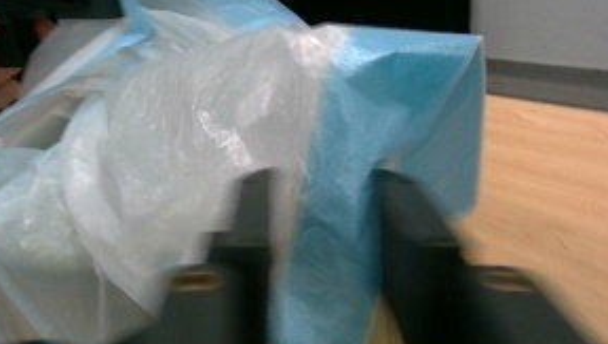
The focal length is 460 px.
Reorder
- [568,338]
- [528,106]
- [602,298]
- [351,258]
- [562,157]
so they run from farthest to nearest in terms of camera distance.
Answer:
[528,106]
[562,157]
[602,298]
[351,258]
[568,338]

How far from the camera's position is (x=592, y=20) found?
1611mm

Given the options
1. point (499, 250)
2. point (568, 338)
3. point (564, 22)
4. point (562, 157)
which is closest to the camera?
point (568, 338)

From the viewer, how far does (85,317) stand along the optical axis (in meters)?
0.155

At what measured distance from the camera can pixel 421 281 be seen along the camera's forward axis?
0.251ft

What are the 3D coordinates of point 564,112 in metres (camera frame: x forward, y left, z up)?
(0.518, -0.287, 0.065)

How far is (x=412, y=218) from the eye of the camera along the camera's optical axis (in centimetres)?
8.4

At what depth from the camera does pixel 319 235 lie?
10.4 centimetres

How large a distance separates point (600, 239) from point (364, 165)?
33.6 centimetres

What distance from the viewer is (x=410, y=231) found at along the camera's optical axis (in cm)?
8.0

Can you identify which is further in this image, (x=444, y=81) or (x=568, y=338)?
(x=444, y=81)

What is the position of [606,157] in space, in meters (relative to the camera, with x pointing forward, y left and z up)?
(0.439, -0.282, 0.014)

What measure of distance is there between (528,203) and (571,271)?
0.081 metres

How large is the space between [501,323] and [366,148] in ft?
0.179

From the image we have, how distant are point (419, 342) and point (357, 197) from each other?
3.4cm

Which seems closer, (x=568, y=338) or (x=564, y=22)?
(x=568, y=338)

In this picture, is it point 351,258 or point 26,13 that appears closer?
point 351,258

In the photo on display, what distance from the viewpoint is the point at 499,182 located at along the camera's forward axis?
44.1 centimetres

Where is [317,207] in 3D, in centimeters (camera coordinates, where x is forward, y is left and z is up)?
(10.4, -0.3, -0.8)

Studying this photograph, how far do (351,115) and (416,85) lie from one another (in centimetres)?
2.0

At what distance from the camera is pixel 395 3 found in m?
1.536

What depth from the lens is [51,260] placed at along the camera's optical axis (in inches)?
5.51

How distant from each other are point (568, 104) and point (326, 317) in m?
1.828
